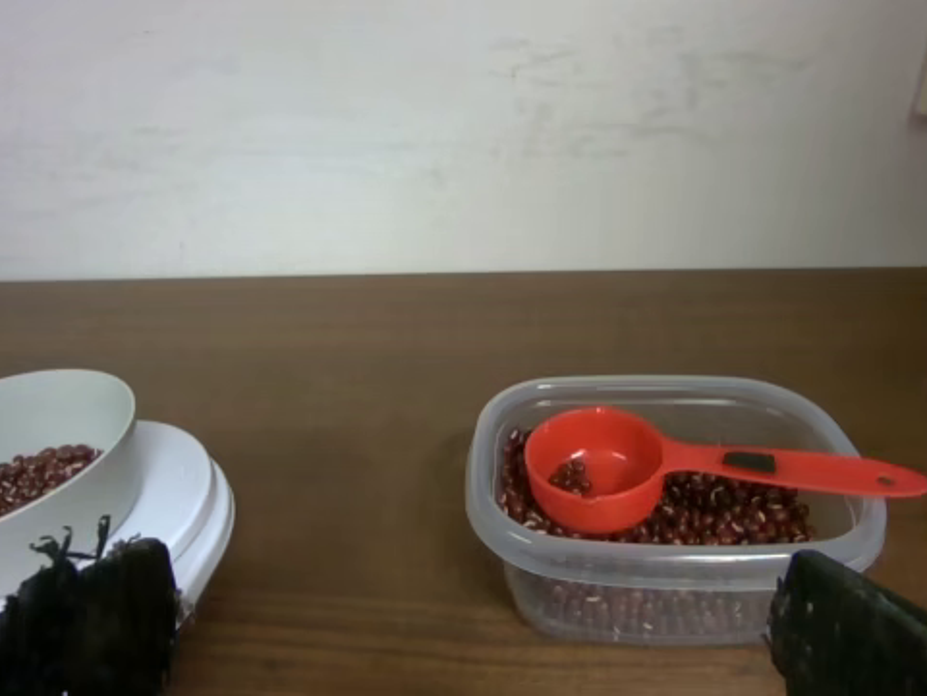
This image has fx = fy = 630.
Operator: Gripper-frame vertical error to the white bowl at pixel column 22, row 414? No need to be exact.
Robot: 9 cm down
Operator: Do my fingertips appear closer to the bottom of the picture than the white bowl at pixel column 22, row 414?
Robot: yes
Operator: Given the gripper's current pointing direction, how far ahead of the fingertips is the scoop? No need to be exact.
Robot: about 18 cm
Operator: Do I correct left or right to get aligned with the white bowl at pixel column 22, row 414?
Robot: left
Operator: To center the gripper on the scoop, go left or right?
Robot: right
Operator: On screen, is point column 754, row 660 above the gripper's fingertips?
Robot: no
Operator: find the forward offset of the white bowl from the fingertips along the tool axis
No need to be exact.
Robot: about 20 cm
